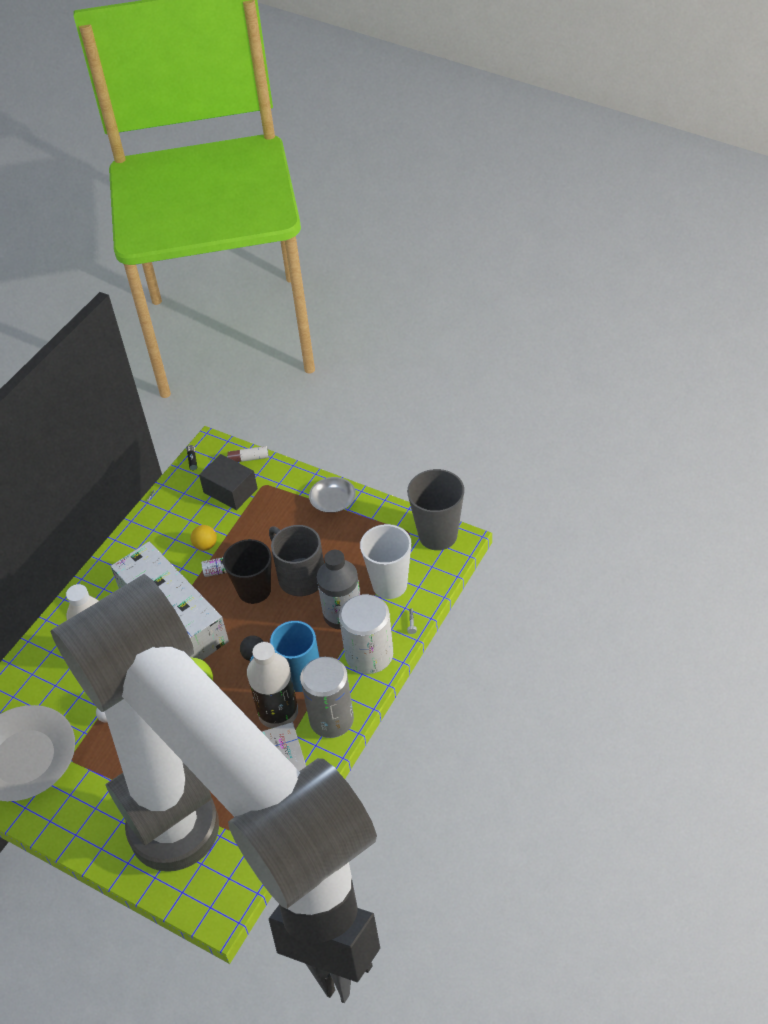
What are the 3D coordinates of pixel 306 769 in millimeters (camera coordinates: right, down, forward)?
(-74, 245, 1196)

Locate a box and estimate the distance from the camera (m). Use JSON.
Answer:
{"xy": [228, 481], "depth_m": 2.118}

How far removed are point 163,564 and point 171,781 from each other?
506 mm

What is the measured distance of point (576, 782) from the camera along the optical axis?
97.02 inches

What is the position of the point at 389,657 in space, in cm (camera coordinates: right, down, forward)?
(0.8, 22.1, 190.2)

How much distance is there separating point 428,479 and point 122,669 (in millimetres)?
913

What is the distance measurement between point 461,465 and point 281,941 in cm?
187.7

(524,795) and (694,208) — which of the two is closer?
(524,795)

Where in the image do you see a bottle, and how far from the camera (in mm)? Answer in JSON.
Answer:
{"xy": [272, 687], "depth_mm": 1772}

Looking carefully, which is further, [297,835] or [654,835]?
[654,835]

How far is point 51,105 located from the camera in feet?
13.80

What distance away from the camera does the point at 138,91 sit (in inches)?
119.12

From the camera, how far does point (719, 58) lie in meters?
3.64

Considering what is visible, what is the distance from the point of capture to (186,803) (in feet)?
5.41

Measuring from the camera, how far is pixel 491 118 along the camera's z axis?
3.99 meters

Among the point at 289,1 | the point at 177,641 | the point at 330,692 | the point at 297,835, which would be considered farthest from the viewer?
the point at 289,1

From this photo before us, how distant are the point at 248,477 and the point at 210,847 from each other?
65.4cm

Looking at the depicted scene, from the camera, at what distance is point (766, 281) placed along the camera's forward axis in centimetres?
339.3

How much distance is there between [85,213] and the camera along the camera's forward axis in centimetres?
379.6
